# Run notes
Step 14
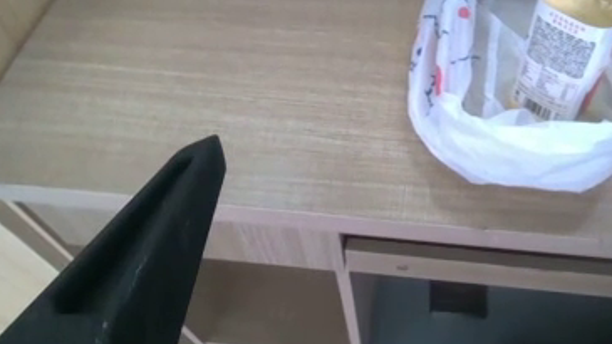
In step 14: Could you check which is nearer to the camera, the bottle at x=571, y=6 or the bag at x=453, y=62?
bottle
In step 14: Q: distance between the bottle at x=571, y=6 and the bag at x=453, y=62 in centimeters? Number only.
9.2
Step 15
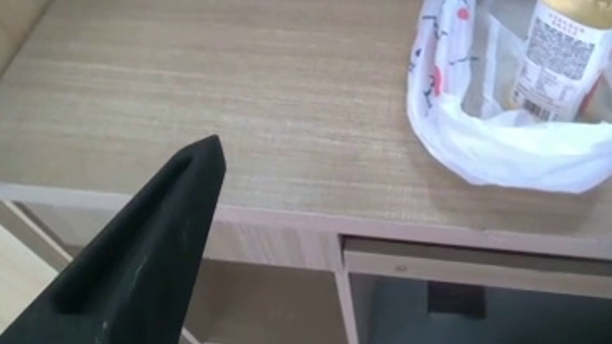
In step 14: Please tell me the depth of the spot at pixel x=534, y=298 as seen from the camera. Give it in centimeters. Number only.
102.8
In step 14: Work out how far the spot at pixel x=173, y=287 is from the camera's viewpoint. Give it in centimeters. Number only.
10.4
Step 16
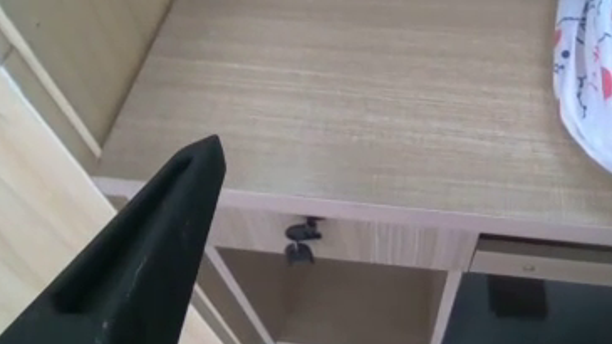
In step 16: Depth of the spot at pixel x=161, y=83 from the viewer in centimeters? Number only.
49.8
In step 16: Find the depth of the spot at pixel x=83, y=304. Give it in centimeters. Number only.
9.2
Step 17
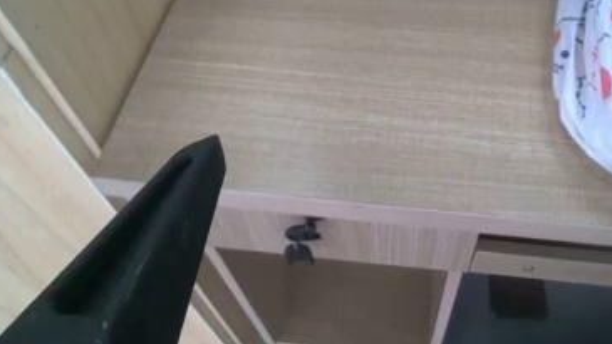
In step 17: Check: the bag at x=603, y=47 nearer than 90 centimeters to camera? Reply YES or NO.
YES.
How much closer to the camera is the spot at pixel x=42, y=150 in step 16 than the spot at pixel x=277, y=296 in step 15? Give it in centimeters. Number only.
52.1
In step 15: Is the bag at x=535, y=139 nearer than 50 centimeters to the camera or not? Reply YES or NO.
YES.
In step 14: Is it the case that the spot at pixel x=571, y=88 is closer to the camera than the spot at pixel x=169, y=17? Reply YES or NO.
YES.
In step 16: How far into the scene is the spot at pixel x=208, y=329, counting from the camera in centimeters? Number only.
80.7
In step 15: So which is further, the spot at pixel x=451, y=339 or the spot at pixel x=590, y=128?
spot at pixel x=451, y=339
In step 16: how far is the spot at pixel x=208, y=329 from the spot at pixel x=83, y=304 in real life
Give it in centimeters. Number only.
75.0
